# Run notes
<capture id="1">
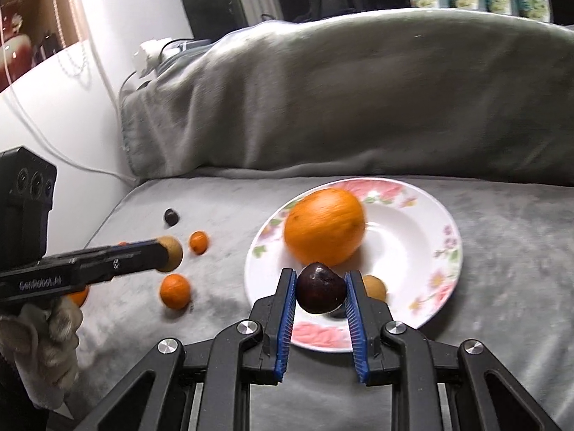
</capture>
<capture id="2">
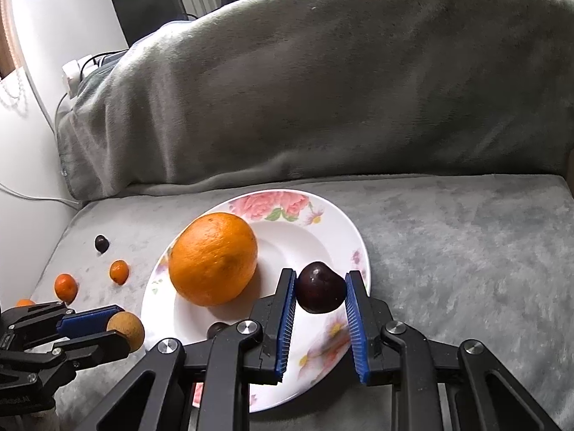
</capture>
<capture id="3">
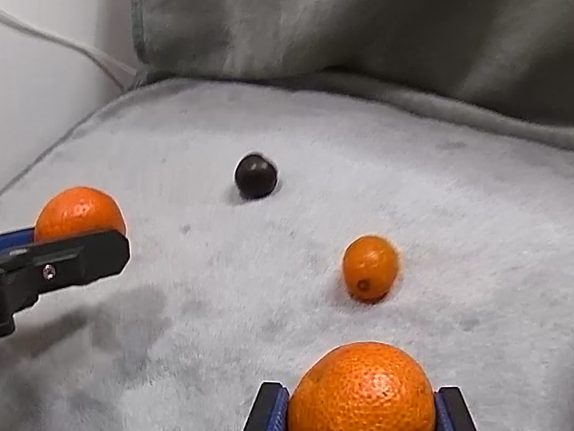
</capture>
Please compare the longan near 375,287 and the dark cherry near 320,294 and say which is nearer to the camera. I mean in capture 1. Closer: the dark cherry
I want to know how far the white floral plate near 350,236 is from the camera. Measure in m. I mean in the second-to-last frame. 0.172 m from the camera.
